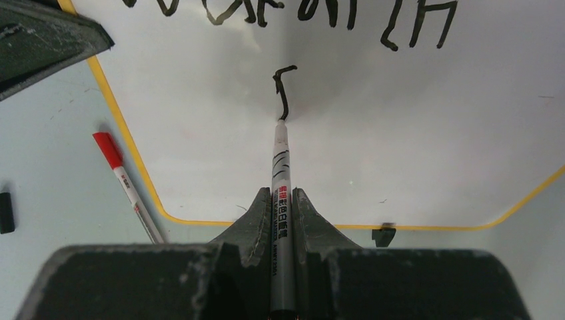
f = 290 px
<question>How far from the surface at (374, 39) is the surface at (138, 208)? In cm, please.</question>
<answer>27.5 cm or so.</answer>
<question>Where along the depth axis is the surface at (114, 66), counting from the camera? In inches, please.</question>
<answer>It's about 6.4 in away.</answer>
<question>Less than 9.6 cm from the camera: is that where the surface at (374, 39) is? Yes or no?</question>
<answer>No.</answer>
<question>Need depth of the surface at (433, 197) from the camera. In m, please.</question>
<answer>Around 0.266 m.</answer>
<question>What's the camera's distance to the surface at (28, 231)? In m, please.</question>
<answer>Somewhere near 0.299 m.</answer>
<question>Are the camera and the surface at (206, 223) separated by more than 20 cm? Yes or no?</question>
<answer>Yes.</answer>
